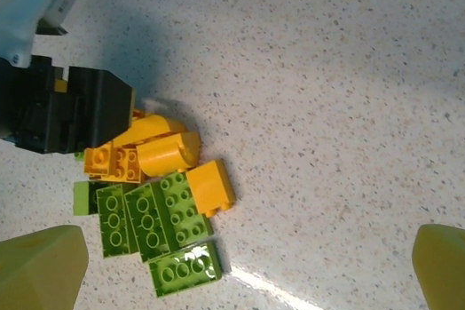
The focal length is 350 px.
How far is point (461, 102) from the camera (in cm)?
24.6
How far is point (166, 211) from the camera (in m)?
0.310
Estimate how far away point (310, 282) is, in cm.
26.7
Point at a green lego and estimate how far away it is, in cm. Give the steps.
Position in the image: (187, 268)
Endpoints: (179, 250), (190, 287)
Size in the image = √((190 − 179)² + (287 − 250)²) = 39 px
Physical size ≈ 3.2 cm
Distance = focal length × physical size ÷ size in the image = 350 × 3.2 ÷ 39 = 28.7 cm
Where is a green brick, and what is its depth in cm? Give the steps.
Position in the image: (154, 234)
Endpoints: (140, 187), (160, 255)
Size in the image = √((160 − 140)² + (255 − 187)²) = 71 px
Physical size ≈ 6.3 cm
Distance = focal length × physical size ÷ size in the image = 350 × 6.3 ÷ 71 = 31.1 cm
